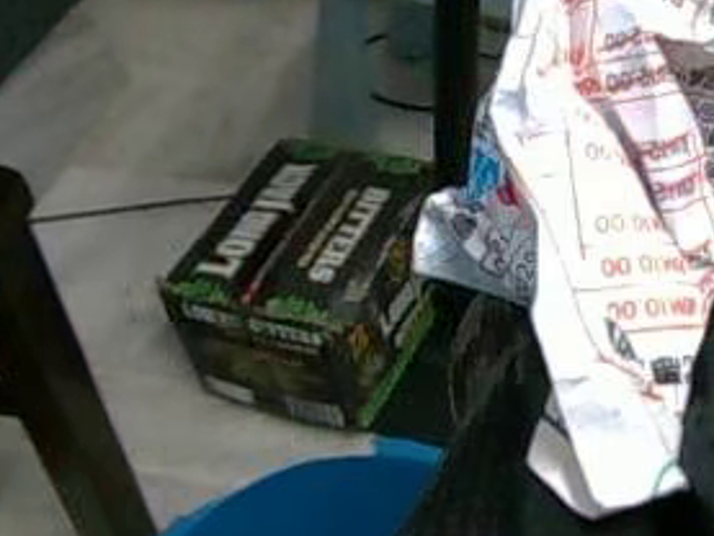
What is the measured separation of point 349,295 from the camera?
3.018ft

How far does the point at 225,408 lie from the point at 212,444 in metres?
0.04

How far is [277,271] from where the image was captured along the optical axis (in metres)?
0.95

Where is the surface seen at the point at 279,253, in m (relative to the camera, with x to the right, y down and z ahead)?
(-0.066, -0.013, 0.969)

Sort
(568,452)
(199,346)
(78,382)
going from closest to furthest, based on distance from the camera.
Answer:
(568,452) → (78,382) → (199,346)

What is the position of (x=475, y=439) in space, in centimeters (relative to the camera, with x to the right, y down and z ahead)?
(0.7, 1.1, 6.5)

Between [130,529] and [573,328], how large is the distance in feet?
2.78

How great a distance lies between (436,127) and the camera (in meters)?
0.91

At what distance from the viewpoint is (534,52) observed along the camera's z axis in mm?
76

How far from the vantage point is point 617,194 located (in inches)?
2.81

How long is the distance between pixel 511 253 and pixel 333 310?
0.83 metres

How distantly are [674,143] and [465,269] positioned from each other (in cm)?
2.1

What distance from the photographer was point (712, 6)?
3.10 inches

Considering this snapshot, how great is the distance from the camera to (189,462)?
99.9cm

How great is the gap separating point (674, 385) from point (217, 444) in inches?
38.14

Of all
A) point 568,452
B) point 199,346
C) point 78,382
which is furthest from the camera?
point 199,346

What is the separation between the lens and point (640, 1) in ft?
0.26

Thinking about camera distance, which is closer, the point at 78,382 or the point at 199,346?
the point at 78,382

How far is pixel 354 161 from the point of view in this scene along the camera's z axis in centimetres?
104.3

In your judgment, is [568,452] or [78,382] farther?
[78,382]

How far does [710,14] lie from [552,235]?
0.083ft

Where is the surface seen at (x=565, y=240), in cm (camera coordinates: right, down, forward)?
(1.4, -0.2, 6.9)
